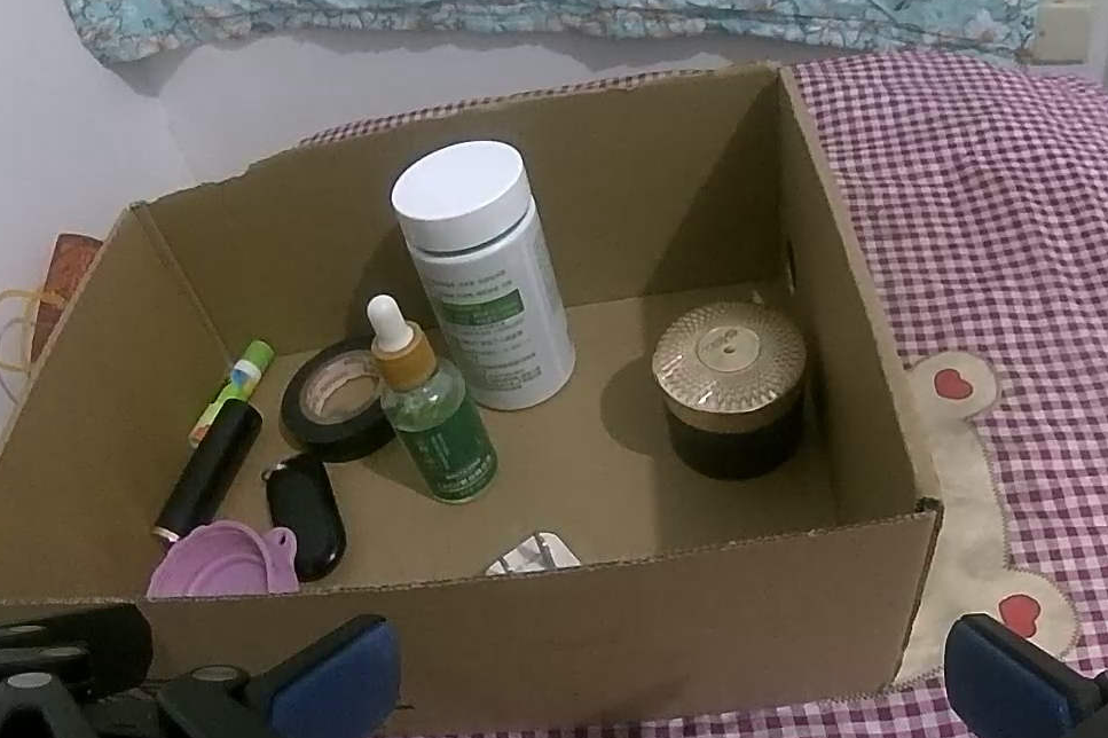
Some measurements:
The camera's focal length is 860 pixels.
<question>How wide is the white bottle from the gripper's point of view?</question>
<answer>4.7 centimetres.</answer>
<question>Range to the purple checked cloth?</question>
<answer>34.6 centimetres.</answer>
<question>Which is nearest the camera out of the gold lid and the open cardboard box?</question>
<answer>The open cardboard box.</answer>
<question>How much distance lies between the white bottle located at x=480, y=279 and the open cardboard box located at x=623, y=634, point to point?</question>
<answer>14.5 centimetres.</answer>
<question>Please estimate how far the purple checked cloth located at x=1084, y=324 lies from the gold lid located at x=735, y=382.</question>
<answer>17.0 centimetres.</answer>
